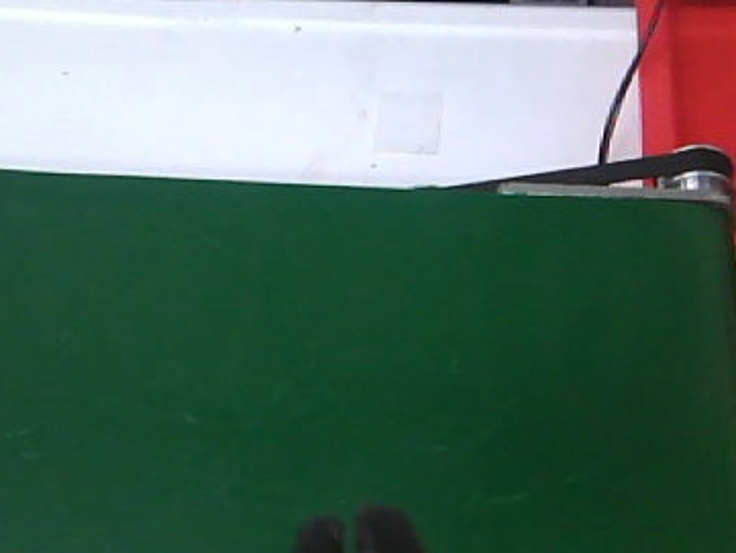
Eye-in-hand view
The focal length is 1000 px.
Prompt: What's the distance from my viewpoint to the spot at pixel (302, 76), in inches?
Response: Maybe 19.6 inches.

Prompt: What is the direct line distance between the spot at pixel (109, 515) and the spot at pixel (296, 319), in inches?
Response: Around 3.3 inches.

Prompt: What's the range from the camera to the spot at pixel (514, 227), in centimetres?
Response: It's 33.8 centimetres away.

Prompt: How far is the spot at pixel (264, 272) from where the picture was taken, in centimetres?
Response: Roughly 33.3 centimetres.

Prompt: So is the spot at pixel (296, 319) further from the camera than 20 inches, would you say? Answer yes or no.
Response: No

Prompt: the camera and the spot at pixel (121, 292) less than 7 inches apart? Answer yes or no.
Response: No

